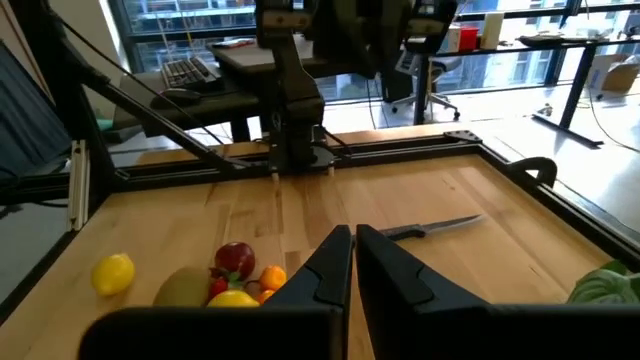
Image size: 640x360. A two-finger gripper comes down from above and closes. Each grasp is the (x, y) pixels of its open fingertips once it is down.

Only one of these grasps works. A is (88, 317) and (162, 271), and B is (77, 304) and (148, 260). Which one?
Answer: B

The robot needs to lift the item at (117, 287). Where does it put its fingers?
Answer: [[91, 302], [140, 264]]

